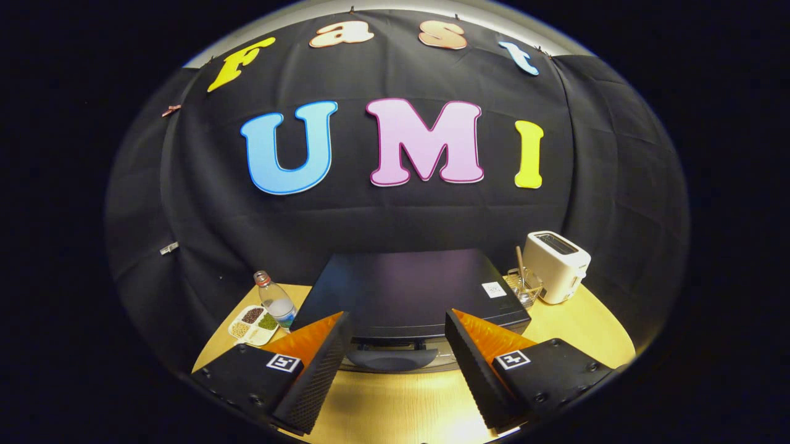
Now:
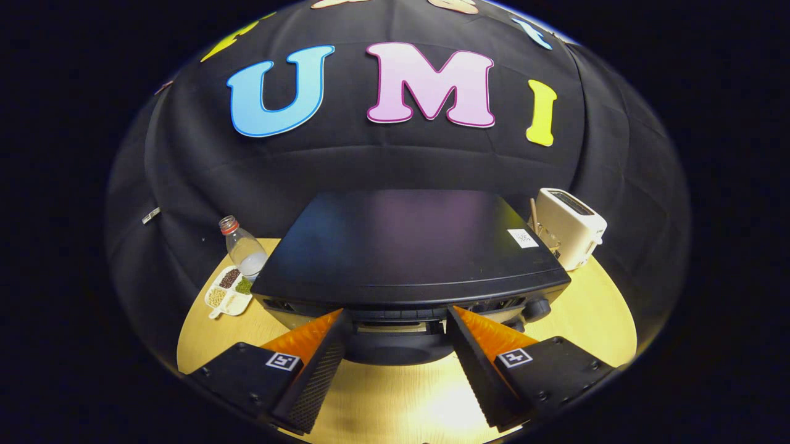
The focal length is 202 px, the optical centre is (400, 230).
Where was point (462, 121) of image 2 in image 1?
[454, 179]
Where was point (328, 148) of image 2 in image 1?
[338, 208]
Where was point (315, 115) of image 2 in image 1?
[325, 177]
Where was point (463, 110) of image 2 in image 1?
[454, 168]
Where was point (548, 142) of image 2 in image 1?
[536, 184]
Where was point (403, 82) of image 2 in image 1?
[400, 145]
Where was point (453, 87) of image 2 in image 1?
[444, 145]
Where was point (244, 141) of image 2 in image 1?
[262, 195]
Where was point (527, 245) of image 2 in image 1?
[496, 295]
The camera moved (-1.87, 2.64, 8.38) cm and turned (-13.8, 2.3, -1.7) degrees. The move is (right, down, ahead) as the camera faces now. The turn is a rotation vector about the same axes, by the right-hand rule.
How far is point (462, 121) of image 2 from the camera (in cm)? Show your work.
In image 1: (454, 179)
Lens distortion: too large to triangulate
Depth by eye ≈ 46.6 cm
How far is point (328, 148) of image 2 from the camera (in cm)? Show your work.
In image 1: (338, 208)
Lens distortion: too large to triangulate
Depth by eye ≈ 46.5 cm
